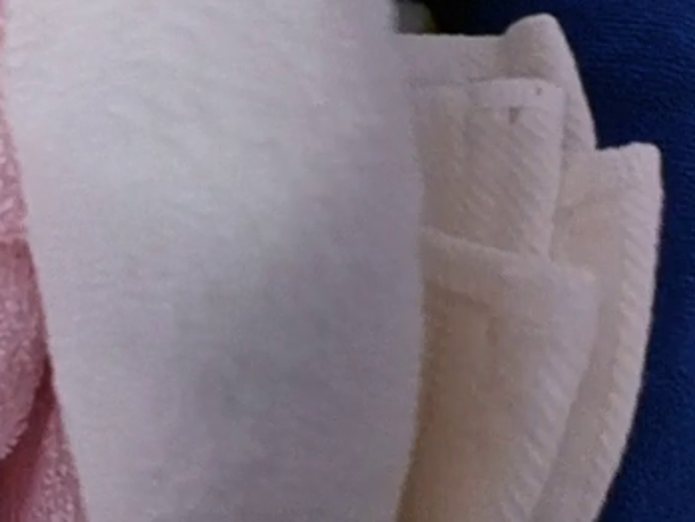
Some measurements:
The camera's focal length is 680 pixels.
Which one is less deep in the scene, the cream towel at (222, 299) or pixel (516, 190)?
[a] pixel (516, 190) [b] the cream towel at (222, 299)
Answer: [b] the cream towel at (222, 299)
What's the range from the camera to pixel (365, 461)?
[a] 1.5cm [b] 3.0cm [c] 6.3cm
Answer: [c] 6.3cm
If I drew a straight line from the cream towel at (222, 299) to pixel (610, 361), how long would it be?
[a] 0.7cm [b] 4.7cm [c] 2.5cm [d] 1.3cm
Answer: [b] 4.7cm
